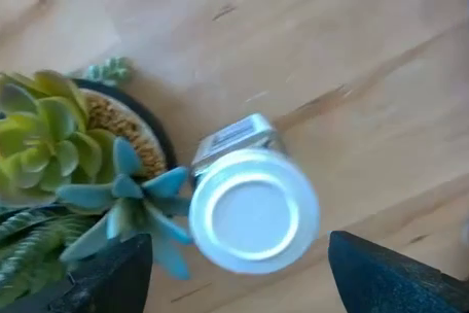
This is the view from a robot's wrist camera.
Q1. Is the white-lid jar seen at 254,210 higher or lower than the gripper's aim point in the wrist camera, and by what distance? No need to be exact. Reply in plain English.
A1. 9 millimetres up in the wrist view.

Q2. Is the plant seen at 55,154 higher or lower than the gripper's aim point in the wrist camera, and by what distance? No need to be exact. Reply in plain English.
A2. 20 millimetres up in the wrist view.

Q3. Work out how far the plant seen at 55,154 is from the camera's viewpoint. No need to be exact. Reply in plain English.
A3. Roughly 144 millimetres.

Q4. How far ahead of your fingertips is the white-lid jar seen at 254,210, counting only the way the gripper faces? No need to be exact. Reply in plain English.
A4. 9 millimetres from the fingertips.

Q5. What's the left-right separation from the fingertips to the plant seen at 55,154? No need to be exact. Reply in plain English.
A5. Just about 76 millimetres left.

